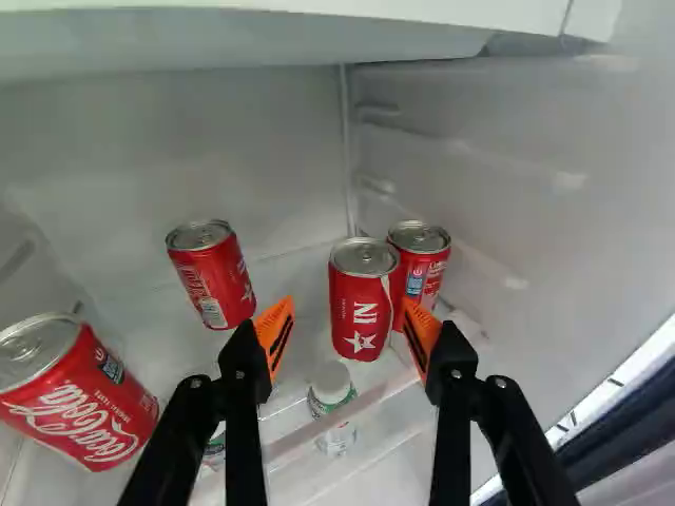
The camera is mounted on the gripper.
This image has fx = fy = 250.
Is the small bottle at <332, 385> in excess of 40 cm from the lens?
no
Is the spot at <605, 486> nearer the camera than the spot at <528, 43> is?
no
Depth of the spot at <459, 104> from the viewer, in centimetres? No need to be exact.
Maybe 20 cm.
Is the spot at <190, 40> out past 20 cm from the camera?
no
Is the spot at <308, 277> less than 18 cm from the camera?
no
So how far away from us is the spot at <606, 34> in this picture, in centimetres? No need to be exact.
12 cm.
